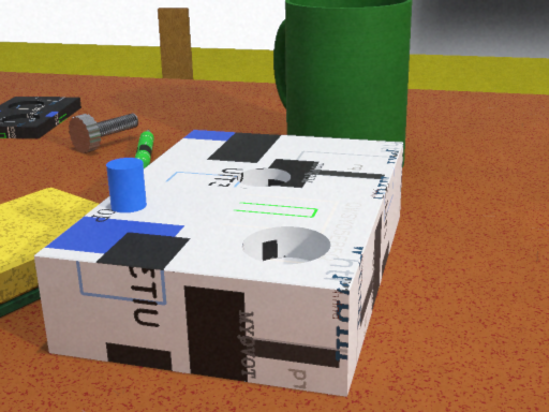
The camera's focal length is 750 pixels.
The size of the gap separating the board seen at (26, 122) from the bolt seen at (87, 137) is 0.04 metres.
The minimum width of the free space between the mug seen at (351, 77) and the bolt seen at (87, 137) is 0.11 metres.
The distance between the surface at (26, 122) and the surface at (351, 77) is 0.29 metres.
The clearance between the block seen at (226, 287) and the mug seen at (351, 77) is 0.05 metres.
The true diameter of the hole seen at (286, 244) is 0.04 metres.
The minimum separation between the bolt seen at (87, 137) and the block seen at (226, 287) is 0.13 metres.
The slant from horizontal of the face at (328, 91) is 90 degrees.
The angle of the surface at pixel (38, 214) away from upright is 90 degrees.
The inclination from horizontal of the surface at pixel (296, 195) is 0 degrees.
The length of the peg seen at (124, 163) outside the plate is 0.02 metres.
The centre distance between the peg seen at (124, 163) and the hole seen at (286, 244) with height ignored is 0.09 metres.
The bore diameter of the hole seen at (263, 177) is 0.03 metres.
